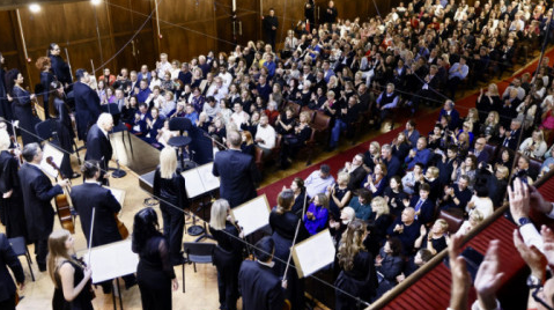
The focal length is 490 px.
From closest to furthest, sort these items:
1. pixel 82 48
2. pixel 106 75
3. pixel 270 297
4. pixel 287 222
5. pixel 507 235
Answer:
pixel 507 235, pixel 270 297, pixel 287 222, pixel 106 75, pixel 82 48

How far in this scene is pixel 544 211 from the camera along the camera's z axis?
2.43 meters

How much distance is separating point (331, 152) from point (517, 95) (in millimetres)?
3743

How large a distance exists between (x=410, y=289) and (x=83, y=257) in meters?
3.36

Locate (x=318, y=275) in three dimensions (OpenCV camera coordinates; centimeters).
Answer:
(47, 135, 559)

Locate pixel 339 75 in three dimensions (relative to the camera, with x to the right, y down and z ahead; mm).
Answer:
(1395, -1767, 10829)

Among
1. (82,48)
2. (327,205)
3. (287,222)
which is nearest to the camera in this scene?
(287,222)

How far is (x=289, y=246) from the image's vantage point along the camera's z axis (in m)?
4.88

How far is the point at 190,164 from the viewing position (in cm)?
811

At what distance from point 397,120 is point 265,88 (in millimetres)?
3093

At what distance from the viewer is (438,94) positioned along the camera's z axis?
10657 millimetres

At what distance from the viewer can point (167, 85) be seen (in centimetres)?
1037

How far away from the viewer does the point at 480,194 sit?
608cm

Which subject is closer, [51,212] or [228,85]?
[51,212]

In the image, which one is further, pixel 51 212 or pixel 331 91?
pixel 331 91

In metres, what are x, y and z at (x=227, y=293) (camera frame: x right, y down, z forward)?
(-0.49, 1.39, 5.09)

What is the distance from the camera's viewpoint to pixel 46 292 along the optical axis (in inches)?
223

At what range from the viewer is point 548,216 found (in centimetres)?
250

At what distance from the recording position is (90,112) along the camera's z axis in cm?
871

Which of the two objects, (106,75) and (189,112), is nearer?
(189,112)

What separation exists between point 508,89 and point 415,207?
4.54m

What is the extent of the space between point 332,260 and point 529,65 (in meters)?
12.0

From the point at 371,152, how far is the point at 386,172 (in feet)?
1.47
